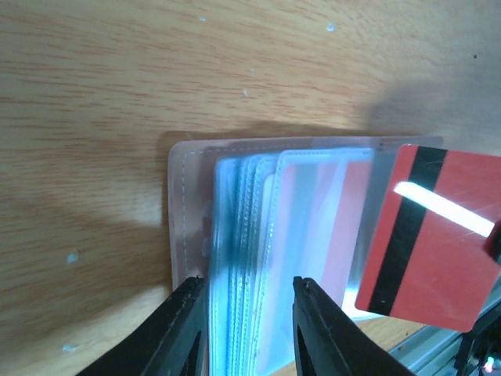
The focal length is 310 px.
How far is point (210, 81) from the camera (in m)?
0.092
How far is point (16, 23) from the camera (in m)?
0.064
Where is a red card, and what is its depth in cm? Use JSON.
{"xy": [432, 272], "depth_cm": 12.7}
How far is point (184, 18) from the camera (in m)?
0.083
